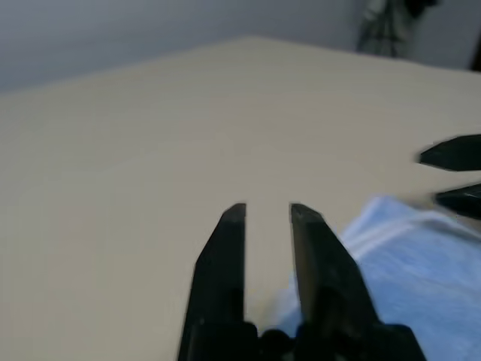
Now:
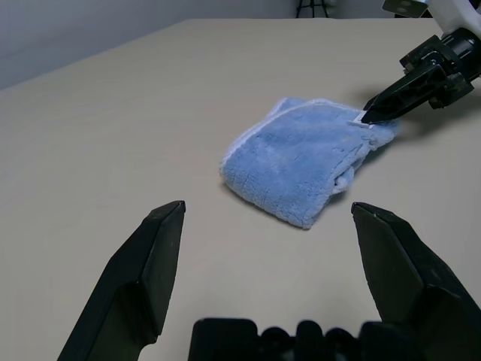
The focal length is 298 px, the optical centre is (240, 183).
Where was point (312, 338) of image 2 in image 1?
on the gripper
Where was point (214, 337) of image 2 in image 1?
on the gripper
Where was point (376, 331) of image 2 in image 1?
on the gripper
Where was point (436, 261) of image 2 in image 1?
on the gripper
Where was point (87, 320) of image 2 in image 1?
on the gripper
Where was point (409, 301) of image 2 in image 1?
on the gripper
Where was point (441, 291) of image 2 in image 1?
on the gripper
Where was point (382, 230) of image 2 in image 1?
on the gripper
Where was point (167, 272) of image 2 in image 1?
on the gripper
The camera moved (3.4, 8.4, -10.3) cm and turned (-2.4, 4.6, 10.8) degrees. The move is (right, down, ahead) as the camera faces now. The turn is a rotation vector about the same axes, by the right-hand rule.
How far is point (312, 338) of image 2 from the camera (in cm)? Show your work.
In image 1: it moves with the camera, so can't triangulate
Depth by eye ~ 6.2 cm
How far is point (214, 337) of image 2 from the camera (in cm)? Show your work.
In image 1: it moves with the camera, so can't triangulate
Depth by eye ~ 6.1 cm
